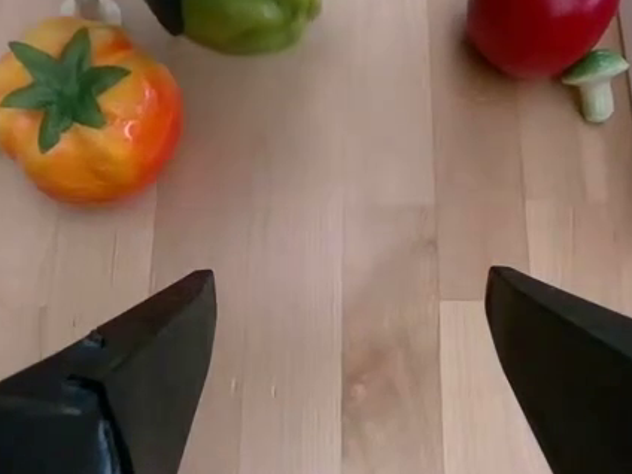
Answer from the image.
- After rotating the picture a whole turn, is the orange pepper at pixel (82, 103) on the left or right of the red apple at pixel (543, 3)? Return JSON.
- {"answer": "left"}
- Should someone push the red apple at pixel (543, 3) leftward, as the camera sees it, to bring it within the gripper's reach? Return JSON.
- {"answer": "yes"}
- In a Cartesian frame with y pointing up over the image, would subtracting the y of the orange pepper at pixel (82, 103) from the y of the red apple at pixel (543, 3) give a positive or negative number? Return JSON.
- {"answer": "positive"}
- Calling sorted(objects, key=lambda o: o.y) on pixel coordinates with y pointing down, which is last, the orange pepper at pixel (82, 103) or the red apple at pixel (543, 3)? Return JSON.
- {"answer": "the orange pepper"}
